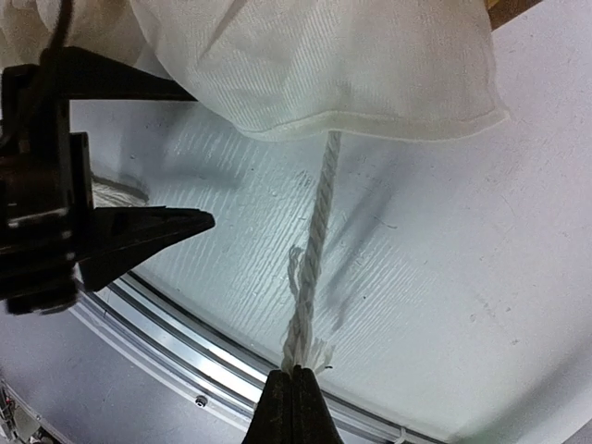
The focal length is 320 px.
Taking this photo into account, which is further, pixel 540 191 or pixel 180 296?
pixel 180 296

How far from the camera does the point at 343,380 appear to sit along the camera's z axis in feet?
0.79

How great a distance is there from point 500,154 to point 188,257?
0.23m

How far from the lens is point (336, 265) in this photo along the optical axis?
0.688 ft

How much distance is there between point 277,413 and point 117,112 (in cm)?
22.9

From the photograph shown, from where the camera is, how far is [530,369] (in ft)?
0.67

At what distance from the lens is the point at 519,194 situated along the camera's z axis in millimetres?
170

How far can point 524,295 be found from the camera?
0.617 ft

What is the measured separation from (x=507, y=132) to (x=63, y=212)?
24.3cm

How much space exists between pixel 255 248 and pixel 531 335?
233 mm

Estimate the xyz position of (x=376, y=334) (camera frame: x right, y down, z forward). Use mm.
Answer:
(64, 82, 219)

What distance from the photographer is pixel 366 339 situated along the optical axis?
0.22 metres

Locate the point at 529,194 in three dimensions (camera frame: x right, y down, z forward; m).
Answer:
(0.158, -0.019, 0.168)

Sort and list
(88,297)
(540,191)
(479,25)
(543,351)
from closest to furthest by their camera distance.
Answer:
(479,25) < (540,191) < (543,351) < (88,297)

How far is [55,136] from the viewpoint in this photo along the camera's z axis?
0.10 m

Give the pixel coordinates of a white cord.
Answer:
[319,222]

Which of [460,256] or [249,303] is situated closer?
[460,256]

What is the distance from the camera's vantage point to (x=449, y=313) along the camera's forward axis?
0.669 ft
